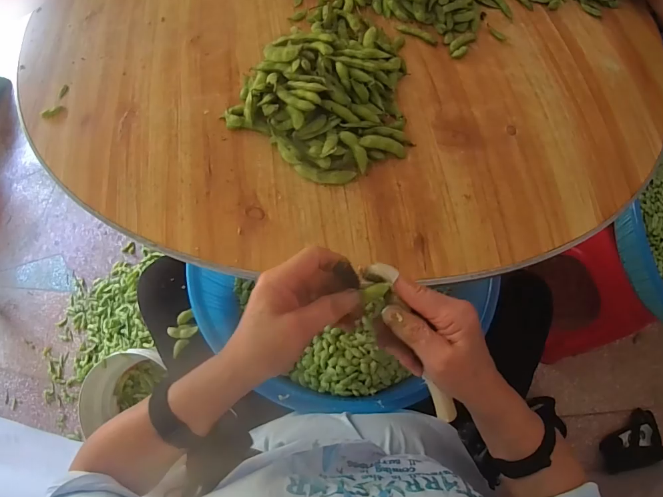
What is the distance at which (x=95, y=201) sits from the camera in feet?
1.336

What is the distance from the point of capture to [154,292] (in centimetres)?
57.4

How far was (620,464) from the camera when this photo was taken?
0.898 m

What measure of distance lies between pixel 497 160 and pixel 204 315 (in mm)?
399

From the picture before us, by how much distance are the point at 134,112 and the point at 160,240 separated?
0.177m

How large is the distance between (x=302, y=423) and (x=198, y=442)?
30.0 centimetres

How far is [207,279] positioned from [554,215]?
43.4 centimetres

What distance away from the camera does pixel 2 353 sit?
1.085 metres

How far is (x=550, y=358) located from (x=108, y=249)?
1348 millimetres

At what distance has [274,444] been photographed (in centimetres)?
40.8

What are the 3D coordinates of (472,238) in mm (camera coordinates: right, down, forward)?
(140, -12, 391)

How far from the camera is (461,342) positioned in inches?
11.68

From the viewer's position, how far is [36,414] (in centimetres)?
104.3

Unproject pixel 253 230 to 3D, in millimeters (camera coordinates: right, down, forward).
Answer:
(-75, -18, 396)

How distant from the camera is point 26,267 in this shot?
116.4 centimetres

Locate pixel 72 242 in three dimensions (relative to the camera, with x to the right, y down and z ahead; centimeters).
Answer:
(-86.3, -3.9, 118.0)

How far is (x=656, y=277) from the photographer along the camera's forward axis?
1.660 ft

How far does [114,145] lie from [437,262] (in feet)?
1.255
